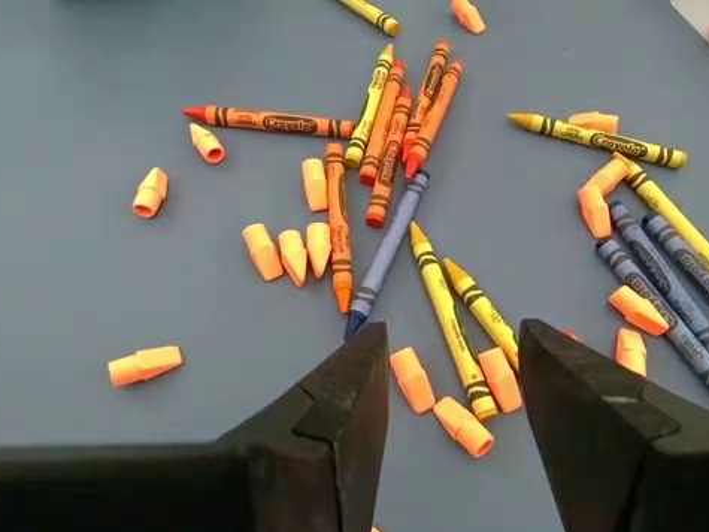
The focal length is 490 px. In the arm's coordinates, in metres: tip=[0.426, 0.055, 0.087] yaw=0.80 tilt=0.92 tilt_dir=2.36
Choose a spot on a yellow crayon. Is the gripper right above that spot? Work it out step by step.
Yellow crayon: at (469, 371)
Going straight down, the gripper lands at: (431, 440)
Gap right in the picture: about 0.015 m
Gap up in the picture: about 0.025 m
Picture right, in the arm's axes = (cos(yaw), sin(yaw)) = (cos(0.80), sin(0.80)) = (0.697, 0.717)
Picture up, in the arm's axes = (-sin(yaw), cos(yaw)) = (-0.717, 0.697)
Move = gap right * picture right + gap up * picture up = 0.015 * (0.697, 0.717) + 0.025 * (-0.717, 0.697) = (-0.007, 0.028) m
Goal = tip + move = (0.426, 0.055) + (-0.007, 0.028) = (0.419, 0.083) m
Distance to move = sqrt((-0.007)^2 + 0.028^2) = 0.029 m
Lined up (within 0.02 m)? 0.029 >= 0.02, so no
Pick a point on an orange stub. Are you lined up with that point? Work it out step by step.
Orange stub: at (154, 187)
Going straight down, the gripper lands at: (431, 440)
Gap right in the picture: about -0.129 m
Gap up in the picture: about 0.111 m
Picture right, in the arm's axes = (cos(yaw), sin(yaw)) = (cos(0.80), sin(0.80)) = (0.697, 0.717)
Picture up, in the arm's axes = (-sin(yaw), cos(yaw)) = (-0.717, 0.697)
Move = gap right * picture right + gap up * picture up = -0.129 * (0.697, 0.717) + 0.111 * (-0.717, 0.697) = (-0.169, -0.015) m
Goal = tip + move = (0.426, 0.055) + (-0.169, -0.015) = (0.257, 0.040) m
Distance to move = sqrt((-0.169)^2 + (-0.015)^2) = 0.170 m
Lined up (within 0.02 m)? 0.170 >= 0.02, so no
